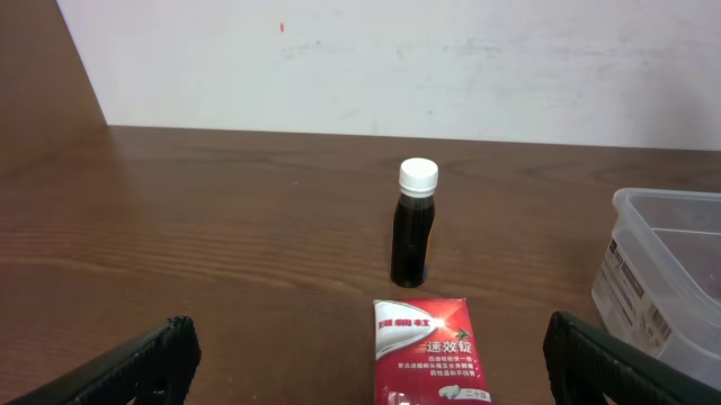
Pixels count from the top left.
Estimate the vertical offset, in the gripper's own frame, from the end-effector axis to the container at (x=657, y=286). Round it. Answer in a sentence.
Move the gripper 8cm down.
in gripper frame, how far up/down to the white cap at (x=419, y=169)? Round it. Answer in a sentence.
You'd move 3cm down.
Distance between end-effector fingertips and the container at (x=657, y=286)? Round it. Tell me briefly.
roughly 23cm
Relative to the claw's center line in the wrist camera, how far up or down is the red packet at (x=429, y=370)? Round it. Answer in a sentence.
Move 12cm down.
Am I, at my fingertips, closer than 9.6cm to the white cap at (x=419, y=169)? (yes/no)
No
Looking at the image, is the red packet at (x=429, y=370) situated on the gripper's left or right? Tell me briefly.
Confirmed: right.
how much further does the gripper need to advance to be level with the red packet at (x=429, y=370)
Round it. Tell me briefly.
8cm in the pointing direction.
